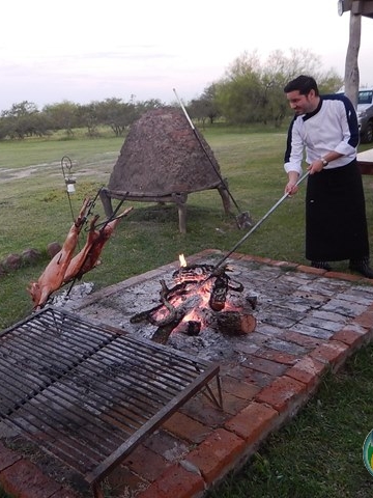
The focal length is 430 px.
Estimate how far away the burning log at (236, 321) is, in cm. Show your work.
Endpoints: (216, 323), (256, 323)
Actual size ≈ 27.3 cm
Size in the image = 256 - 216 = 40 px
Depth = focal length * actual size / size in the image = 430 * 27.3 / 40 = 293.5 cm
